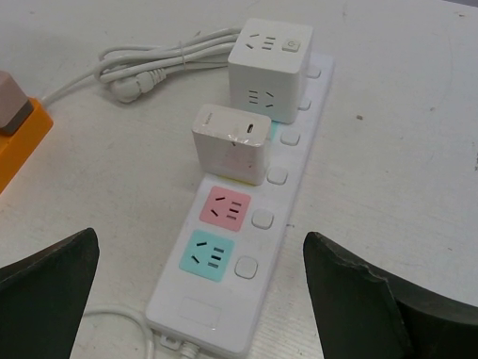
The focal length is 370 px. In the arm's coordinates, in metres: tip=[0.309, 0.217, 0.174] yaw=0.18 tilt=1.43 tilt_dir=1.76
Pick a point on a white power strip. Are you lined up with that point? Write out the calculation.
White power strip: pixel (211, 288)
Spot straight below the gripper: (221, 317)
Error right in the image ≈ -0.007 m
Error up in the image ≈ 0.021 m
Image right, in the arm's axes = (cos(yaw), sin(yaw)) = (cos(0.18), sin(0.18)) = (0.984, 0.179)
Image up, in the arm's axes = (-sin(yaw), cos(yaw)) = (-0.179, 0.984)
Move = error right · image right + error up · image up = -0.007 · (0.984, 0.179) + 0.021 · (-0.179, 0.984) = (-0.011, 0.019) m
Goal = tip + move = (0.309, 0.217) + (-0.011, 0.019) = (0.298, 0.236) m
Distance to move = √((-0.011)² + 0.019²) = 0.022 m
Lined up (within 0.02 m)? 0.022 ≥ 0.02, so no
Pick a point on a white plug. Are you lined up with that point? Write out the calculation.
White plug: pixel (231, 141)
Spot straight below the gripper: (221, 317)
Error right in the image ≈ 0.013 m
Error up in the image ≈ 0.108 m
Image right, in the arm's axes = (cos(yaw), sin(yaw)) = (cos(0.18), sin(0.18)) = (0.984, 0.179)
Image up, in the arm's axes = (-sin(yaw), cos(yaw)) = (-0.179, 0.984)
Move = error right · image right + error up · image up = 0.013 · (0.984, 0.179) + 0.108 · (-0.179, 0.984) = (-0.007, 0.109) m
Goal = tip + move = (0.309, 0.217) + (-0.007, 0.109) = (0.302, 0.326) m
Distance to move = √((-0.007)² + 0.109²) = 0.109 m
Lined up (within 0.02 m)? 0.109 ≥ 0.02, so no
